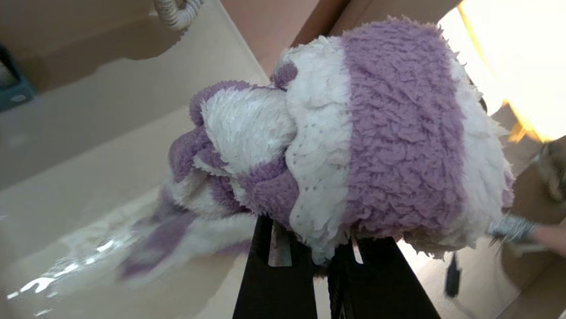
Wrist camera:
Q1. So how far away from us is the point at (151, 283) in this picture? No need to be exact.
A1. Approximately 37 centimetres.

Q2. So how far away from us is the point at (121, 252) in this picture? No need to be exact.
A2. Approximately 38 centimetres.

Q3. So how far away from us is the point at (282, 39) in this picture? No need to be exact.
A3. Approximately 71 centimetres.

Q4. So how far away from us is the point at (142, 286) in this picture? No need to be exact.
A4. Approximately 37 centimetres.

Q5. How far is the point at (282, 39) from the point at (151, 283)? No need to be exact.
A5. Straight line: 53 centimetres.

